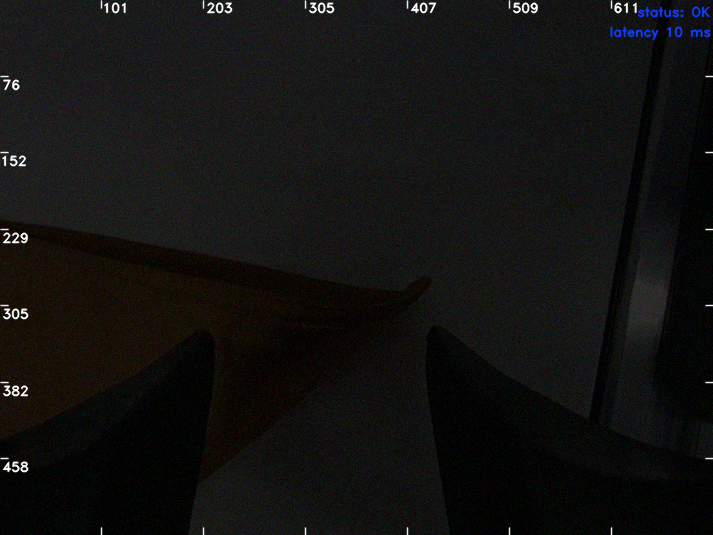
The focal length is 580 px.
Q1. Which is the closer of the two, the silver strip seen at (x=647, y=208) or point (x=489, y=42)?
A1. the silver strip seen at (x=647, y=208)

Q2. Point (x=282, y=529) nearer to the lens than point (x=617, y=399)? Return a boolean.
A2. false

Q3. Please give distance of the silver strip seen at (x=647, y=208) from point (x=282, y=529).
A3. around 13.2 centimetres

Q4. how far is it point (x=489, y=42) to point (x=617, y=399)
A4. around 10.2 centimetres

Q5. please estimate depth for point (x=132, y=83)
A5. around 22.1 centimetres

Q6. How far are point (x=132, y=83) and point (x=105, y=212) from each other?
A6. around 5.2 centimetres

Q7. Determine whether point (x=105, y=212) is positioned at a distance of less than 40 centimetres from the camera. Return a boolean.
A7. true

